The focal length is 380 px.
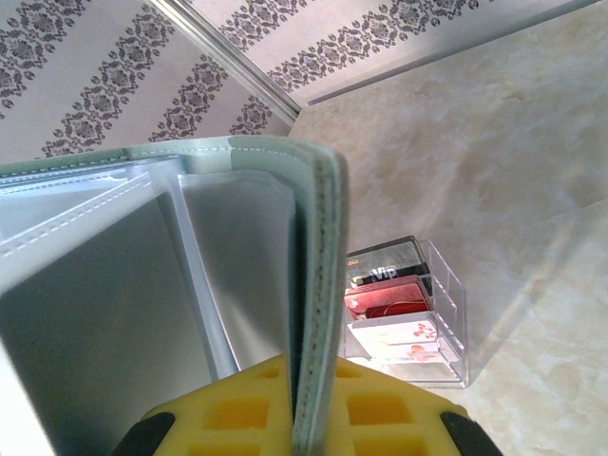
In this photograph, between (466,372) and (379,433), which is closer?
(379,433)

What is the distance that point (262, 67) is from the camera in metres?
0.829

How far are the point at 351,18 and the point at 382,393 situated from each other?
666 mm

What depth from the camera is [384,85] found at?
0.656 m

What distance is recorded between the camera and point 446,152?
1.537ft

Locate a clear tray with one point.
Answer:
(408,318)

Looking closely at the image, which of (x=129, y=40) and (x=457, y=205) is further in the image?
(x=129, y=40)

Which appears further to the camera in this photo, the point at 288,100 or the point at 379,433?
the point at 288,100

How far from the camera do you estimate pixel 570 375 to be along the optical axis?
0.270 metres

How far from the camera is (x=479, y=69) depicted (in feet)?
1.630

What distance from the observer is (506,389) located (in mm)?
294

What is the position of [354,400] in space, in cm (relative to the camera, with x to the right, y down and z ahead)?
(1.0, 3.2, 7.0)

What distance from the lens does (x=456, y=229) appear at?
15.82 inches

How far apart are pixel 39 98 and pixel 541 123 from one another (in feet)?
2.463

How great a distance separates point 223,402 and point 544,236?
0.350 meters

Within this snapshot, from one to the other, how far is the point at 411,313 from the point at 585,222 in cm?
16.4

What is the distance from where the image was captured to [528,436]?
270mm

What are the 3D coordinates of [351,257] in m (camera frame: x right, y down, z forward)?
(0.049, 0.027, 0.389)
